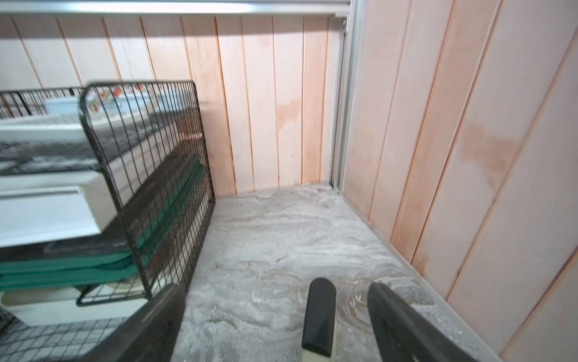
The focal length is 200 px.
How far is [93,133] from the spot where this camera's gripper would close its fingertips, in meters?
0.147

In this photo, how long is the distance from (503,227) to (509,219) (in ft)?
0.036

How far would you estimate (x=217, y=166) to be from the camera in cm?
50.5

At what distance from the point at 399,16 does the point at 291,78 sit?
0.217 metres

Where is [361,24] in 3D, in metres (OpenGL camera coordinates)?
(0.174, 0.297, -0.417)

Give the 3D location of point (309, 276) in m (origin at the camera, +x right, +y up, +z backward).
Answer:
(0.048, -0.135, -0.300)

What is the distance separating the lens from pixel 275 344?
228 mm

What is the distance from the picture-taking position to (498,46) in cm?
22.6

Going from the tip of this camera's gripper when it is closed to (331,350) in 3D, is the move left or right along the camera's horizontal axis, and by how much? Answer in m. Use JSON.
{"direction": "right", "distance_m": 0.045}

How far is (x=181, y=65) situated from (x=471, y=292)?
1.967ft

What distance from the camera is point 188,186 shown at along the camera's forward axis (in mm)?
321

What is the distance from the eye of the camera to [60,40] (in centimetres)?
36.3

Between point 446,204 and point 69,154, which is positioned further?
point 446,204

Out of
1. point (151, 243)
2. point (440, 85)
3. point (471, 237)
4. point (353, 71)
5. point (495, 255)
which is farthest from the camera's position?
point (353, 71)

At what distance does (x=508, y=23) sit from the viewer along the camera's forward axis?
0.708 feet

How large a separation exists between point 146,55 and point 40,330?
42.8cm

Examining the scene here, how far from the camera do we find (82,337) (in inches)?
9.50

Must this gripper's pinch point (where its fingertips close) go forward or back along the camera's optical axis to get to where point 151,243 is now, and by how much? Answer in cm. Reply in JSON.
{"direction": "forward", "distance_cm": 11.1}

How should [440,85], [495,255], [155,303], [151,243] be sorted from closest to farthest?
[155,303]
[151,243]
[495,255]
[440,85]

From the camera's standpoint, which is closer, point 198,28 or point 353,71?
point 198,28

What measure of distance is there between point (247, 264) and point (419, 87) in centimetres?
37.7

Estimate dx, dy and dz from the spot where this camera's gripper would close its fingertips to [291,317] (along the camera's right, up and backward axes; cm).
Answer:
(1.7, -11.1, -15.6)

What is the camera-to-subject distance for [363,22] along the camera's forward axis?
415 millimetres

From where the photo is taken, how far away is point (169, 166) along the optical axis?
0.987 ft

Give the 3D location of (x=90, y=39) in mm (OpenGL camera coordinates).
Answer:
(-343, 238, -371)

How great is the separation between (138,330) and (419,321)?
0.304 ft

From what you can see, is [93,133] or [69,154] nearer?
[93,133]
